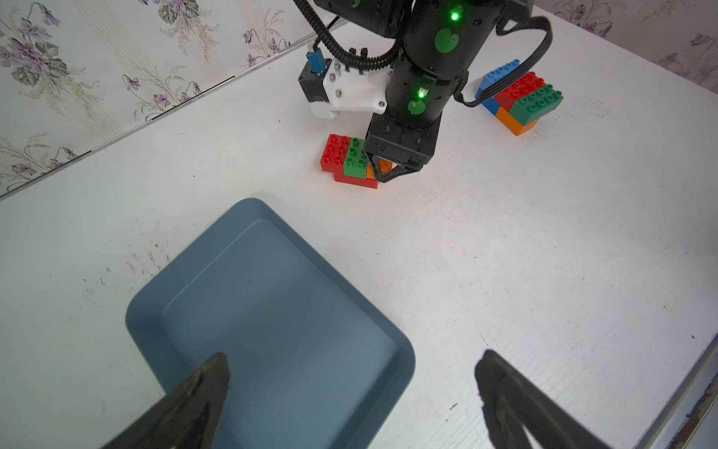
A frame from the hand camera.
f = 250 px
How far should you strafe to line up with the blue-grey tray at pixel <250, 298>? Use a full sentence.
=> With respect to the gripper tips, the lateral displacement of the blue-grey tray is 12.6 cm to the left.
How far forward until the jaws are level with the orange brick at pixel <512, 124>? Use a full sentence.
=> The forward offset of the orange brick at pixel <512, 124> from the gripper's fingertips along the approach axis is 34.1 cm.
Does reaching the orange brick at pixel <512, 124> mean moving the hand left or right? Use a full sentence.
=> To line up with the orange brick at pixel <512, 124>, the gripper must shift right.
Tool tip moves 30 cm along its heading. Still short of the blue-grey tray afterwards? True or false?
=> false
